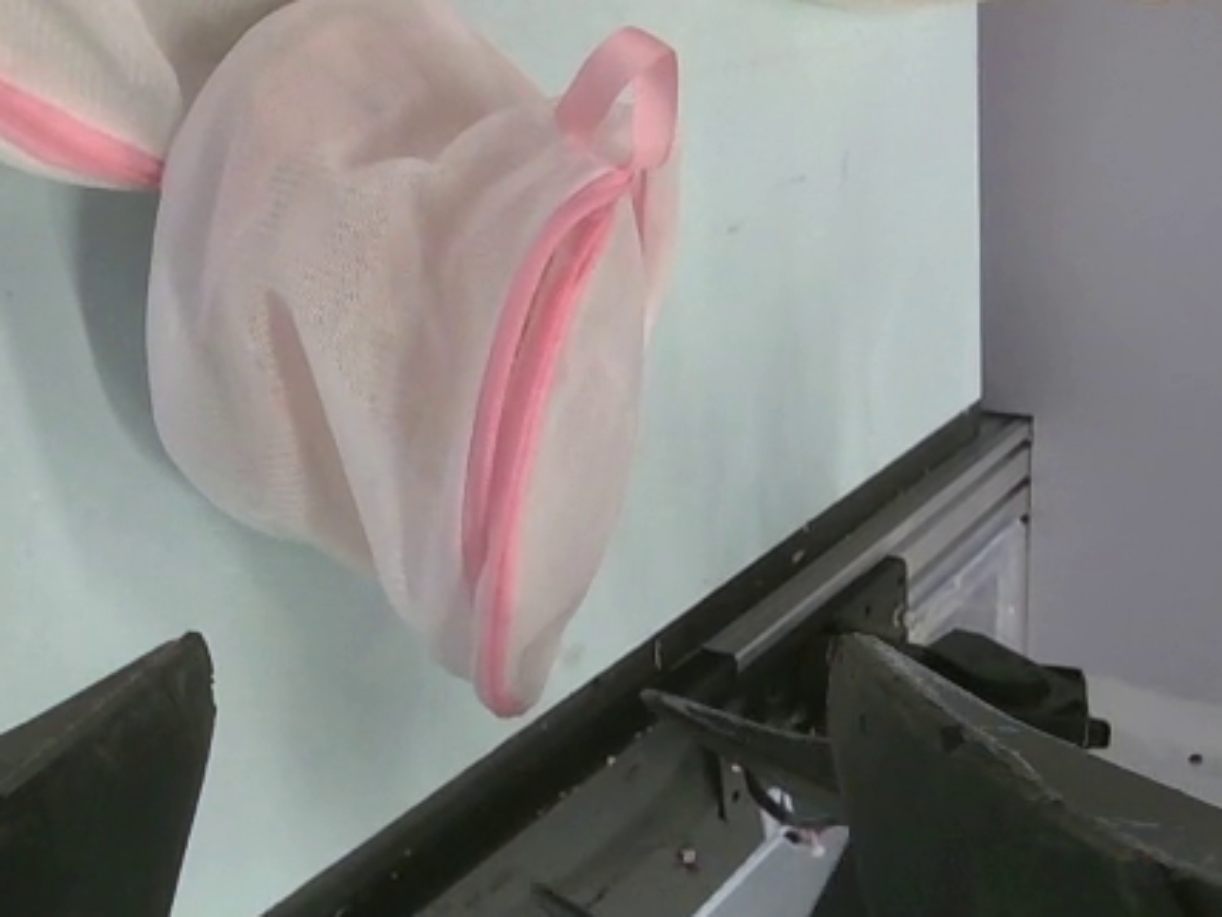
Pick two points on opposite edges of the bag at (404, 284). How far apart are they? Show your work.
Actual size: about 14.9 cm
Edges: (350, 562), (456, 17)
Size in pixels = sqrt((456 - 350)^2 + (562 - 17)^2) = 555 px
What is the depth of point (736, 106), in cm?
48.6
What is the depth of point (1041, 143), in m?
0.715
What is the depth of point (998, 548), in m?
0.786
